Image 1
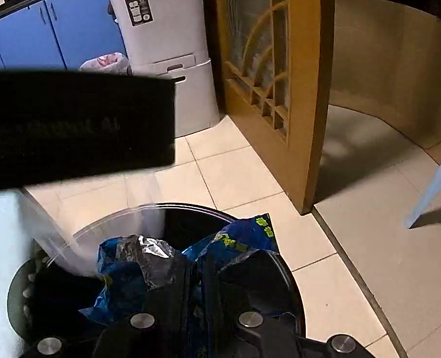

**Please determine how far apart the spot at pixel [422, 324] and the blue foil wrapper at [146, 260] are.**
0.835 m.

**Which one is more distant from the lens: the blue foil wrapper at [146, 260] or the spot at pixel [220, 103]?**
The spot at pixel [220, 103].

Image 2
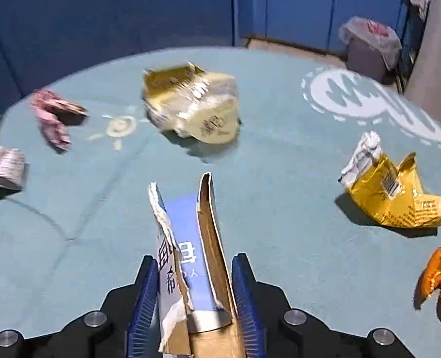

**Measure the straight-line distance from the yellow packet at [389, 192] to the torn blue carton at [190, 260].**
0.119 m.

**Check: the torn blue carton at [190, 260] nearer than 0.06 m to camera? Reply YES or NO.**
NO.

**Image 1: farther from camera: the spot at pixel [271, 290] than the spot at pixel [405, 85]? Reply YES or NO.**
NO.

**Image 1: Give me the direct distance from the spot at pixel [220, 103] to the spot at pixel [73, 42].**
0.934 m.

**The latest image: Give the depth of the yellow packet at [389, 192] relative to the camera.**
0.153 m.

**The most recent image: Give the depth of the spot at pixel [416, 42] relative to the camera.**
1.094 m.

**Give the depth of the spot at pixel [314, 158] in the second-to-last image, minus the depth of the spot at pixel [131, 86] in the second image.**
0.550 m.

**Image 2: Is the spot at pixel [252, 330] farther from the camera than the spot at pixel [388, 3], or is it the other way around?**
The spot at pixel [388, 3].

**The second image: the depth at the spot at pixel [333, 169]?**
0.186 m.

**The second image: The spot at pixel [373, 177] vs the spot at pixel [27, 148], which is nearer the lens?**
The spot at pixel [373, 177].

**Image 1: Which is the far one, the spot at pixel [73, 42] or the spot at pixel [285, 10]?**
The spot at pixel [73, 42].

